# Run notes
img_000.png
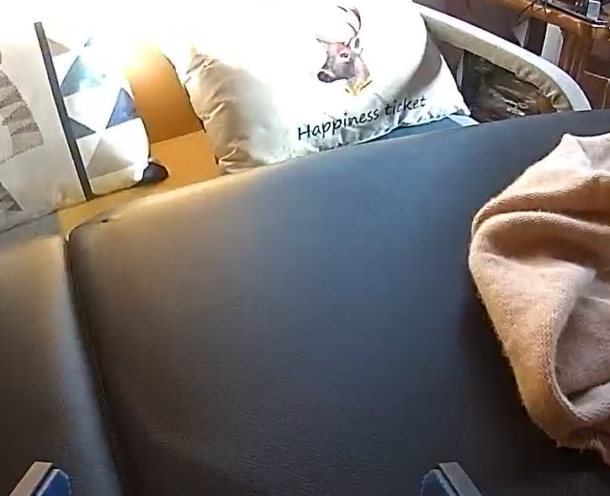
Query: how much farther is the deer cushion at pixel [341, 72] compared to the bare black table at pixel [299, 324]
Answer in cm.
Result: 59 cm
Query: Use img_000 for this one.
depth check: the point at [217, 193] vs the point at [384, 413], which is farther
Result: The point at [217, 193]
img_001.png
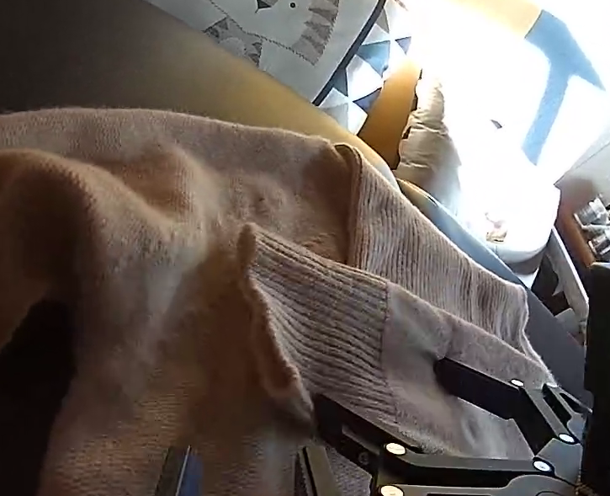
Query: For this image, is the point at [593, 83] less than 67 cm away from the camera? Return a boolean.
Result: False
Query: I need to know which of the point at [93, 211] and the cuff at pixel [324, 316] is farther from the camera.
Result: The cuff at pixel [324, 316]
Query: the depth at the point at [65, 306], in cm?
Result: 14 cm
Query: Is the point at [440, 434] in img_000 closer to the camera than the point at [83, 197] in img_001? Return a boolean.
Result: False
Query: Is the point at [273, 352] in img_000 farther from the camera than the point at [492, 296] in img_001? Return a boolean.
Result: False
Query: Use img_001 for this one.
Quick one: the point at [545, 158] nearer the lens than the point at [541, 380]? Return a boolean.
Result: False
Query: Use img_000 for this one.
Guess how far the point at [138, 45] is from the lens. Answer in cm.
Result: 79 cm
